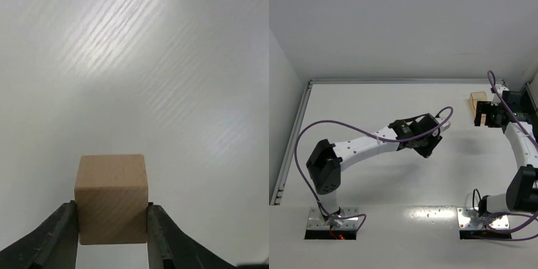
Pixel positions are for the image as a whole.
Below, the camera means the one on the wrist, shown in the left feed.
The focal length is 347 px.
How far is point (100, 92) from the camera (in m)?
0.276
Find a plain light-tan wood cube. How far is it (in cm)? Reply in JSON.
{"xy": [111, 198], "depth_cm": 14.4}
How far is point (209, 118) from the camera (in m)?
0.287
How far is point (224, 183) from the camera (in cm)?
30.2
